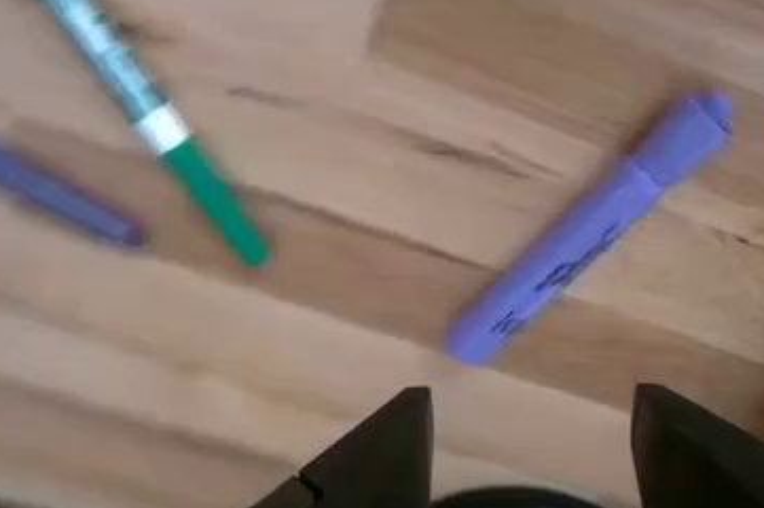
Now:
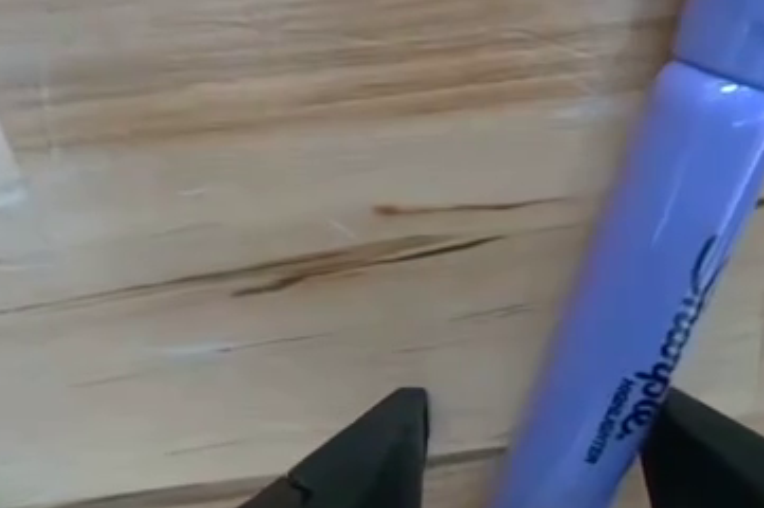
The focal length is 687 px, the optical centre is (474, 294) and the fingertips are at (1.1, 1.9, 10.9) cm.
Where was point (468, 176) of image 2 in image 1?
[533, 149]
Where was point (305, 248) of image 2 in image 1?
[454, 143]
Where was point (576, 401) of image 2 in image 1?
[537, 258]
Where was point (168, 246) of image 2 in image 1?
[401, 114]
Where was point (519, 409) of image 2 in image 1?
[511, 255]
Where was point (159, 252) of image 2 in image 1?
[396, 115]
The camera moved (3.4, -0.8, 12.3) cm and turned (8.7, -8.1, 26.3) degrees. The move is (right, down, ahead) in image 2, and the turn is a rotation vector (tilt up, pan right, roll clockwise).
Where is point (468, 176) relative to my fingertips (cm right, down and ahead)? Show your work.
In image 1: (533, 149)
Lens distortion: small
Without the rotation = (533, 149) rotated by (-8.7, 8.1, -26.3) degrees = (580, 218)
Parallax in x = 580 − 468 = 112 px
Pixels from centre = 580 − 474 = 106 px
Depth = (focal length × move right − pixels from centre × move ahead) ÷ parallax = (687 × 3.4 − 106 × 12.3) ÷ 112 = (2335.8 − 1303.8) ÷ 112 = 1032 ÷ 112 = 9.2 cm
Right of the camera = (x − centre x) × depth ÷ focal length = (468 − 474) × 9.2 ÷ 687 = -0.1 cm
Down from the camera = (y − centre y) × depth ÷ focal length = (176 − 294) × 9.2 ÷ 687 = -1.6 cm
Offset = (right, down, depth) − fingertips = (-0.1, -1.6, 9.2) − (1.1, 1.9, 10.9) = (-1.2, -3.5, -1.7) cm
If I closed now, would that point be between the fingertips? no
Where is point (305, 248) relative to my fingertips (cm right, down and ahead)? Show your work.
In image 1: (454, 143)
Lens distortion: small
Without the rotation = (454, 143) rotated by (-8.7, 8.1, -26.3) degrees = (507, 248)
Parallax in x = 507 − 305 = 202 px
Pixels from centre = 507 − 474 = 33 px
Depth = (focal length × move right − pixels from centre × move ahead) ÷ parallax = (687 × 3.4 − 33 × 12.3) ÷ 202 = (2335.8 − 405.9) ÷ 202 = 1929.9 ÷ 202 = 9.6 cm
Right of the camera = (x − centre x) × depth ÷ focal length = (305 − 474) × 9.6 ÷ 687 = -2.4 cm
Down from the camera = (y − centre y) × depth ÷ focal length = (248 − 294) × 9.6 ÷ 687 = -0.6 cm
Offset = (right, down, depth) − fingertips = (-2.4, -0.6, 9.6) − (1.1, 1.9, 10.9) = (-3.5, -2.5, -1.3) cm
If I closed now, would that point be between the fingertips? no
